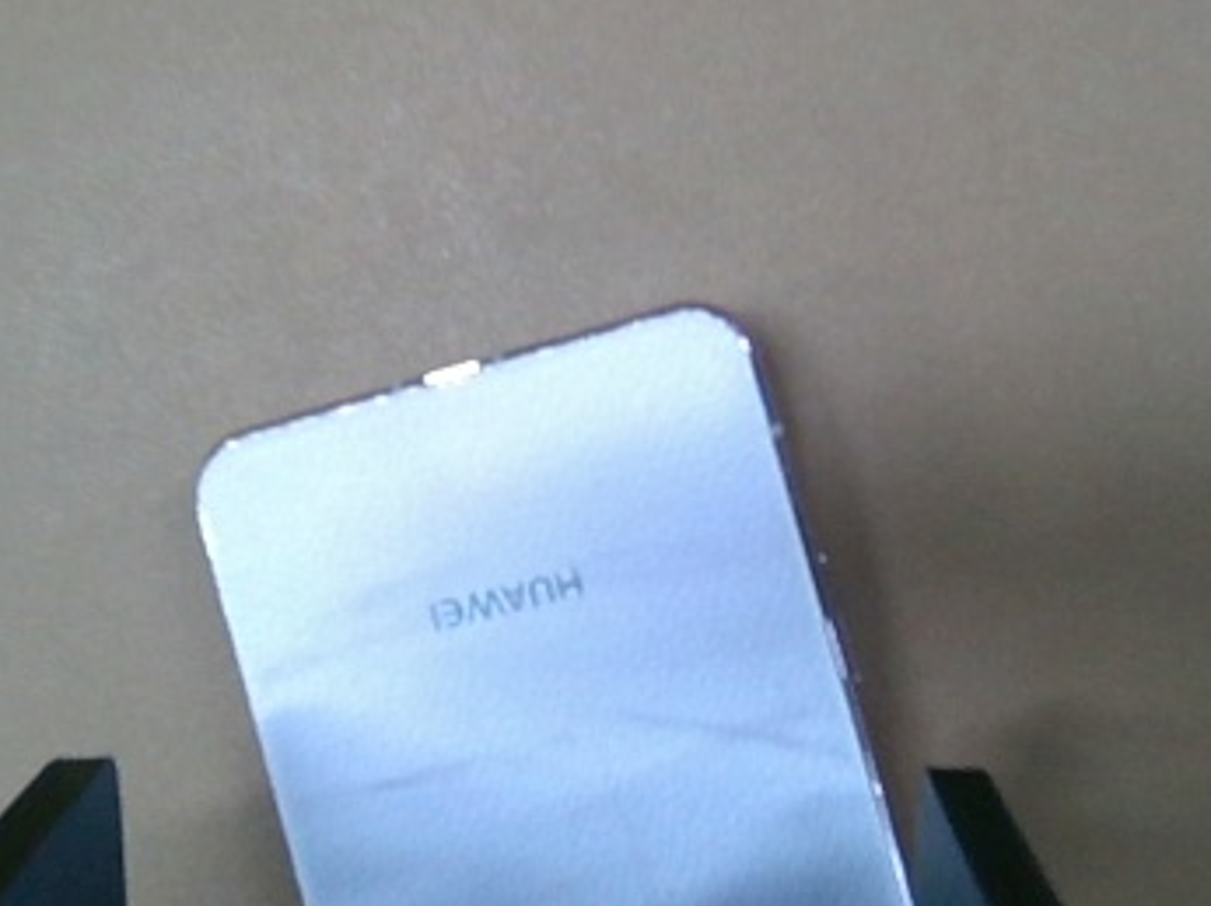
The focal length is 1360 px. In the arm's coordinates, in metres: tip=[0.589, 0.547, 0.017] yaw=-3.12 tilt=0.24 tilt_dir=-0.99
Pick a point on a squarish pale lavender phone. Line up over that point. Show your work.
Squarish pale lavender phone: pixel (547, 690)
Going straight down, the gripper lands at: (541, 788)
Error right in the picture: about 0.001 m
Error up in the picture: about 0.012 m
Picture right, in the arm's axes = (cos(yaw), sin(yaw)) = (cos(-3.12), sin(-3.12)) = (-1.000, -0.022)
Picture up, in the arm's axes = (-sin(yaw), cos(yaw)) = (0.022, -1.000)
Move = error right * picture right + error up * picture up = 0.001 * (-1.000, -0.022) + 0.012 * (0.022, -1.000) = (-0.001, -0.012) m
Target = tip + move = (0.589, 0.547) + (-0.001, -0.012) = (0.588, 0.535) m
Distance to move = sqrt((-0.001)^2 + (-0.012)^2) = 0.012 m
Lined up already (within 0.02 m)? 0.012 < 0.02, so yes
